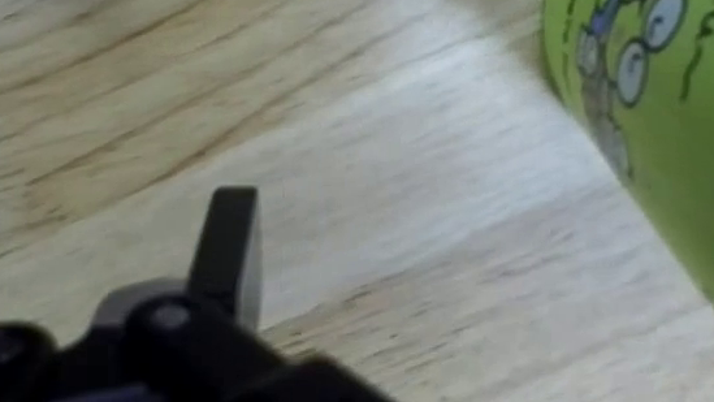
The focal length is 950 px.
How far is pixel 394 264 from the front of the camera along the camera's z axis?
0.815 ft

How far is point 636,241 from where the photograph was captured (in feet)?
0.829

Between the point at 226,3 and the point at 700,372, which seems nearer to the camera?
the point at 226,3

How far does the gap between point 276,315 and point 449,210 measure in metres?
0.053

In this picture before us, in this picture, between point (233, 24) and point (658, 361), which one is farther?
point (658, 361)

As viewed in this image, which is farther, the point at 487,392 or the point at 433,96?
the point at 487,392

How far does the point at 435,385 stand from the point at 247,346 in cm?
16.6

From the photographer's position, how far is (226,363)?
0.352ft

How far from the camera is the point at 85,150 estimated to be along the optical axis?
0.733 ft

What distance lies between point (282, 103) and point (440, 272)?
6.4cm

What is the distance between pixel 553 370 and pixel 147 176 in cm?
12.5

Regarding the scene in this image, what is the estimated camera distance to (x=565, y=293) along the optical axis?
259 mm

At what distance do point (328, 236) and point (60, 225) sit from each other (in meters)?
0.066

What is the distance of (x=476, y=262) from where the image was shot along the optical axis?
0.251m

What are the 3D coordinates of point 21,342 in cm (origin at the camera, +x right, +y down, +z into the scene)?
(-3.8, 1.6, 11.0)

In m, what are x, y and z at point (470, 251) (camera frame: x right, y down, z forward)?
(0.029, 0.013, 0.249)

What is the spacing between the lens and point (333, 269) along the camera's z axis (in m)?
0.247

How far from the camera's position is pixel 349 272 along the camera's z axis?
0.815ft

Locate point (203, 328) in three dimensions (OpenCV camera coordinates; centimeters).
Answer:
(-1.8, 1.5, 11.5)

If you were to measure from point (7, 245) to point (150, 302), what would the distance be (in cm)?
13.1

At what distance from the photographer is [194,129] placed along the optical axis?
0.734 ft
